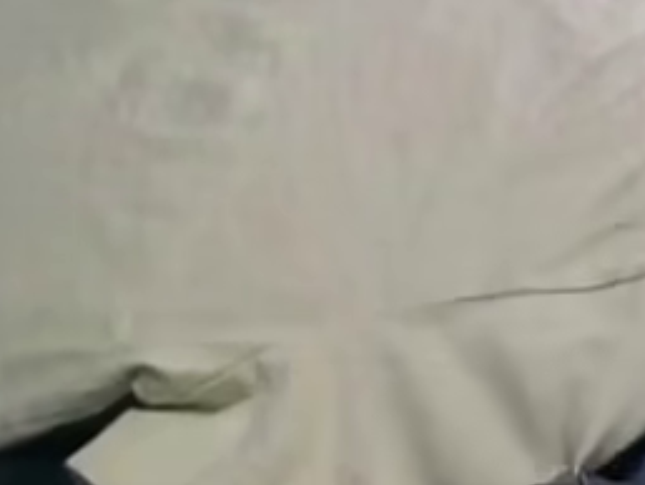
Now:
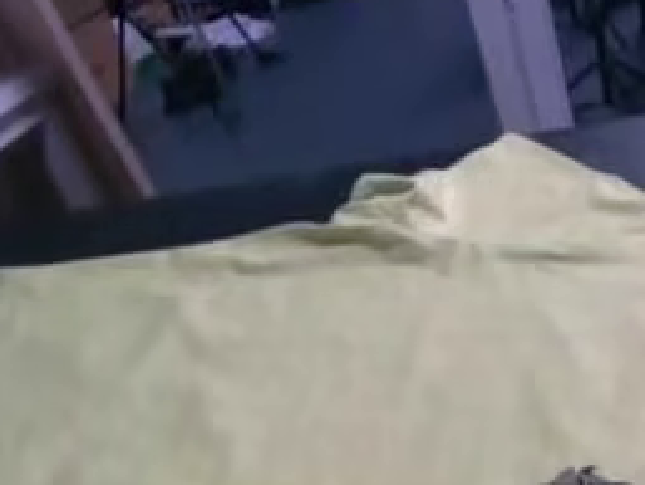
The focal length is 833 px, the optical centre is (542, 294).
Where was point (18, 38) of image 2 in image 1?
out of view
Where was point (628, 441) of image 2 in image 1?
[620, 41]
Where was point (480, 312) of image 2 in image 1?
out of view
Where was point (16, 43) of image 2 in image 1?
out of view
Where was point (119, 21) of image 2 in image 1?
out of view
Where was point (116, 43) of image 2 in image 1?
out of view
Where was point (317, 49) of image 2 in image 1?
out of view
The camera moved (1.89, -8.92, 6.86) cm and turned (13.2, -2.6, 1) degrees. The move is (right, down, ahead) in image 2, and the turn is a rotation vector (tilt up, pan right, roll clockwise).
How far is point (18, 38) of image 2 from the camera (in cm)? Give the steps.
In image 1: out of view, so can't triangulate
Depth by eye: about 134.2 cm
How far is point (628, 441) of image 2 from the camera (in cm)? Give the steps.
In image 1: (620, 41)
Lens distortion: small
Without the rotation = (620, 41) rotated by (-13.2, 2.6, -1) degrees = (652, 238)
Disparity in y = 238 - 441 = -203 px
Pixels from centre = 238 - 294 = -56 px
Depth = (focal length * move down - pixels from centre * move ahead) / disparity = (833 * (-8.92) - (-56) * 6.86) / (-203) = (-7430.36 - (-384.16)) / (-203) = -7046.2 / (-203) = 34.7 cm
